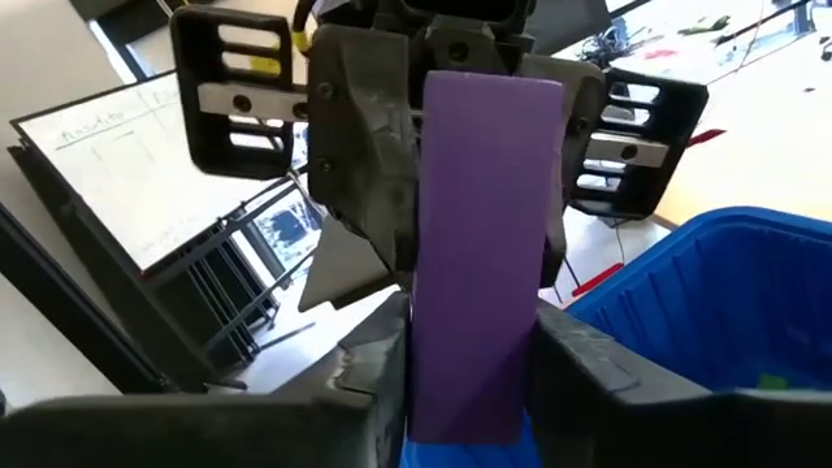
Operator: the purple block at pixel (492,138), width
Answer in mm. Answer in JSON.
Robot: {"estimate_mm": 25}
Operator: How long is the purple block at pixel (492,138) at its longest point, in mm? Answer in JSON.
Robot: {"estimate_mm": 77}
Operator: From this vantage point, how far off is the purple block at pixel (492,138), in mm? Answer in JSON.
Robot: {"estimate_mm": 81}
